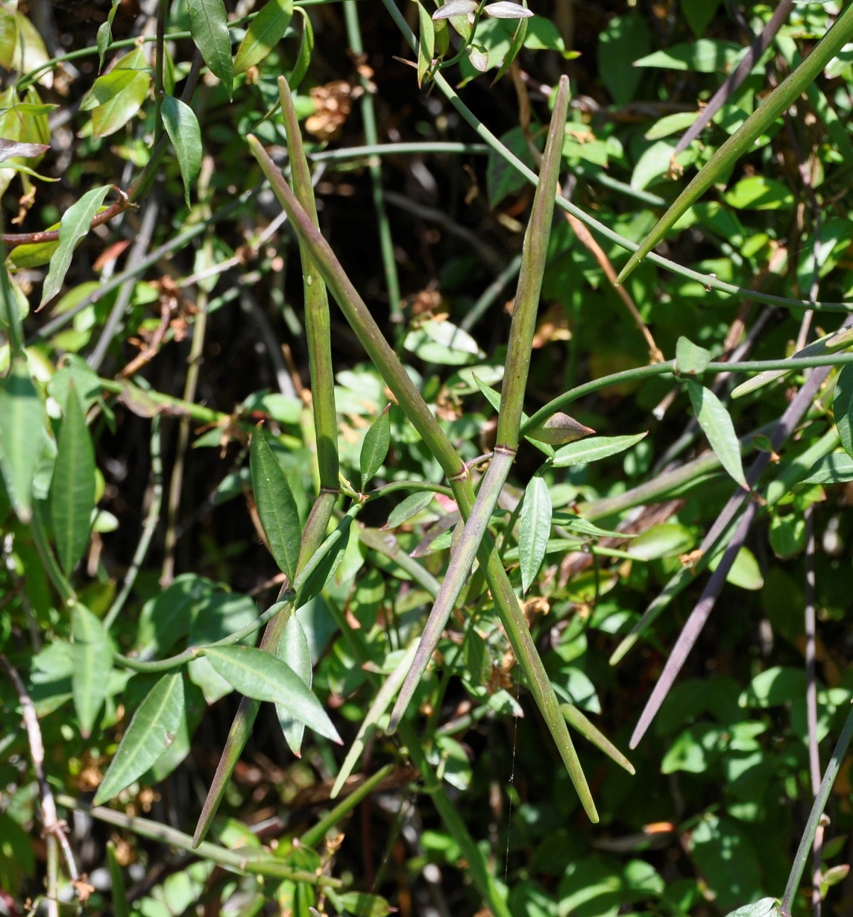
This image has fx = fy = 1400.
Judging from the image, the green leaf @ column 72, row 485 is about 5.7 cm long.
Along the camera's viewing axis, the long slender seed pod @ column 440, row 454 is 45.8 cm out.
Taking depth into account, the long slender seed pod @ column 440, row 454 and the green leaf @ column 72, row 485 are 11.9 cm apart.
